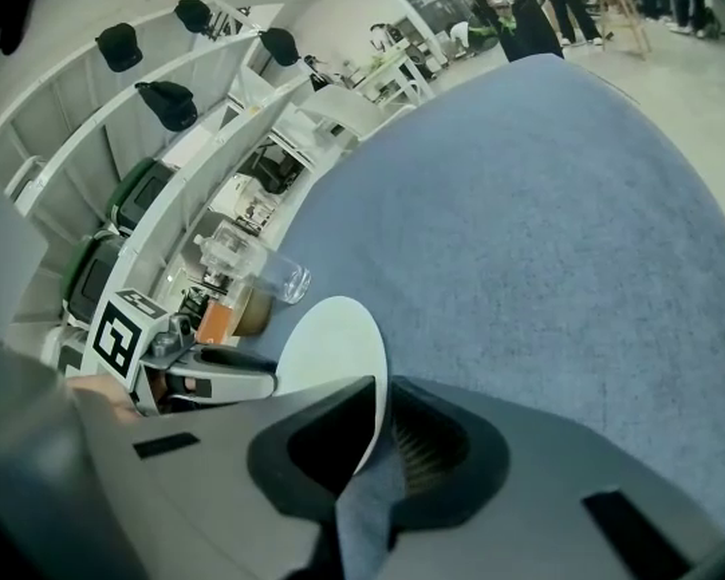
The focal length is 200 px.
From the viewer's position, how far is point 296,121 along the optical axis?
1229 millimetres

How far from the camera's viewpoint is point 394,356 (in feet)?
0.425

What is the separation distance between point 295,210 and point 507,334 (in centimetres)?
81.7

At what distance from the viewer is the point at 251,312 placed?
29.4 centimetres

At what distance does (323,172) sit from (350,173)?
0.613 meters

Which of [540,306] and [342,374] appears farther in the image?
[342,374]

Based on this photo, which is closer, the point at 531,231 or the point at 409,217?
the point at 531,231

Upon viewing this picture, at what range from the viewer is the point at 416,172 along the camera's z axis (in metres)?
0.201

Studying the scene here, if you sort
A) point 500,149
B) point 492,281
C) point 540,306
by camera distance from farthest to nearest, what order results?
point 500,149, point 492,281, point 540,306

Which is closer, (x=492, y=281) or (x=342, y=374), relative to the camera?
(x=492, y=281)

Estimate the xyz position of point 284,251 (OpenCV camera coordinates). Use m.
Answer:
(-0.177, -0.086, 0.441)

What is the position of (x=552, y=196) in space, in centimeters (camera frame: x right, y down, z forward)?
(11.5, -5.7, 8.4)

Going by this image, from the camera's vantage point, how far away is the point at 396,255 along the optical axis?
16.9cm

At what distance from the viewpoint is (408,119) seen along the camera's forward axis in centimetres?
29.2

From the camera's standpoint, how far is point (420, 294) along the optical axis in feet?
0.440

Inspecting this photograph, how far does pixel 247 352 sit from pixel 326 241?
0.185 metres

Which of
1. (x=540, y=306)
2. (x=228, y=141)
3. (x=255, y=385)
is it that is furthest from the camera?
(x=228, y=141)

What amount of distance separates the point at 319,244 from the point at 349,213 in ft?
0.222

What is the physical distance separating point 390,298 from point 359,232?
0.111m

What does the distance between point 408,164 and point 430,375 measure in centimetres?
23.6

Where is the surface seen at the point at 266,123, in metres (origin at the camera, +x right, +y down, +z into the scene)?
(-0.600, -0.967, 0.933)

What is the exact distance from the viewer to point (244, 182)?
295.4 centimetres

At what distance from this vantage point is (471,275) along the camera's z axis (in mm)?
111
